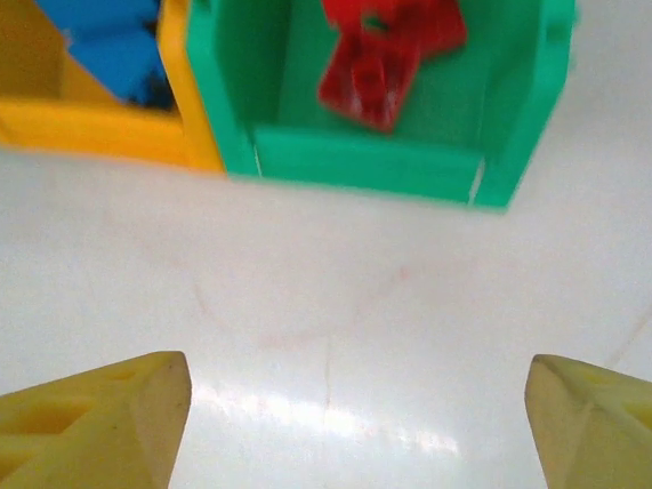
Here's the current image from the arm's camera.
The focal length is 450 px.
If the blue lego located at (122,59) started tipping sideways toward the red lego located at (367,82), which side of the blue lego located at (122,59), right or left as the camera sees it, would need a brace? right
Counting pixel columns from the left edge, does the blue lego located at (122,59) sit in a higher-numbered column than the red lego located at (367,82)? no
